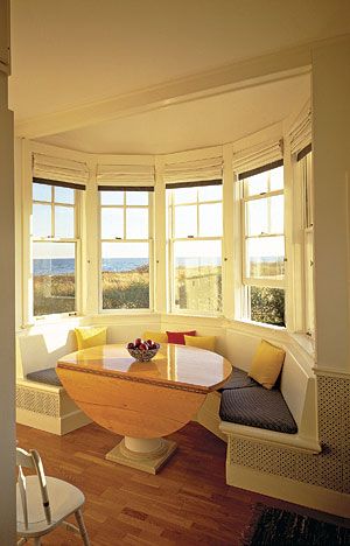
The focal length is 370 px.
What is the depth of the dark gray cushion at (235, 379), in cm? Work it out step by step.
Edge pixels: (218, 389), (256, 383)
Actual size ≈ 32.2 cm
Apparent size = √((256 − 218)² + (389 − 383)²) = 38 px
Depth = focal length × actual size / apparent size = 370 × 32.2 / 38 = 313.5 cm
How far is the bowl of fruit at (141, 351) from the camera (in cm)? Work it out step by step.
Edge pixels: (126, 348), (159, 348)
Actual size ≈ 26.4 cm
Apparent size = 159 − 126 = 33 px
Depth = focal length × actual size / apparent size = 370 × 26.4 / 33 = 296.0 cm
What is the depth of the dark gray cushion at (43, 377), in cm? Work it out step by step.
Edge pixels: (26, 376), (61, 382)
Actual size ≈ 32.5 cm
Apparent size = √((61 − 26)² + (382 − 376)²) = 36 px
Depth = focal length × actual size / apparent size = 370 × 32.5 / 36 = 334.0 cm
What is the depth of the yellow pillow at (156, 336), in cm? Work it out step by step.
Edge pixels: (142, 336), (167, 338)
Actual size ≈ 26.4 cm
Apparent size = √((167 − 142)² + (338 − 336)²) = 25 px
Depth = focal length × actual size / apparent size = 370 × 26.4 / 25 = 390.7 cm
